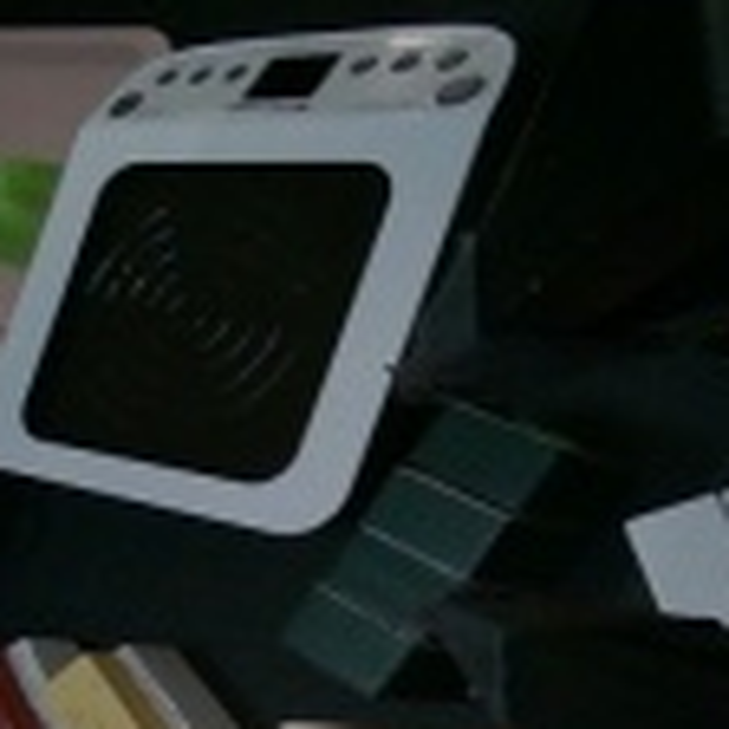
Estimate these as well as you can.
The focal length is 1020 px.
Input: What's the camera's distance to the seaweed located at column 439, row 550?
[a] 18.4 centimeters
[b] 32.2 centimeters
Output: [b]
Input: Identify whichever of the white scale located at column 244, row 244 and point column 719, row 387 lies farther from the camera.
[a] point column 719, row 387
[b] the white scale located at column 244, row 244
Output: [b]
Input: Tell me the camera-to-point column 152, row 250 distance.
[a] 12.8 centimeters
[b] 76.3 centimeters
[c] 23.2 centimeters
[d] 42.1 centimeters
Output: [d]
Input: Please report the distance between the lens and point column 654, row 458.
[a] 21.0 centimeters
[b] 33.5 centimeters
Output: [b]
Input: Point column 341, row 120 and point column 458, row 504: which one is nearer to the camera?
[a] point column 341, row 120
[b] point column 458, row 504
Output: [b]
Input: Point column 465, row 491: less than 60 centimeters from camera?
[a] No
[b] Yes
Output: [b]
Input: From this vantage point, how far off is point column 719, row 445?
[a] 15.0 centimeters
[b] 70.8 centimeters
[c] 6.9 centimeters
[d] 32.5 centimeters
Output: [d]
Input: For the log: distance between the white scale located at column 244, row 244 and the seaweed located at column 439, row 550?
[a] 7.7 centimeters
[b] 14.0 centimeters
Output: [b]
